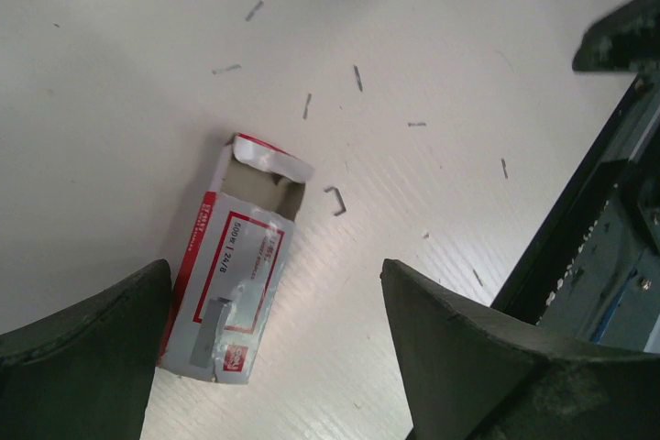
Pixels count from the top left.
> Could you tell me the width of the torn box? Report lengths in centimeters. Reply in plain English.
Somewhere near 3.8 cm.
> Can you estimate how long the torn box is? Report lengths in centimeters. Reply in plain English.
I make the torn box about 9.2 cm.
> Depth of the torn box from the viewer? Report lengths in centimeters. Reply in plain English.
Roughly 14.8 cm from the viewpoint.
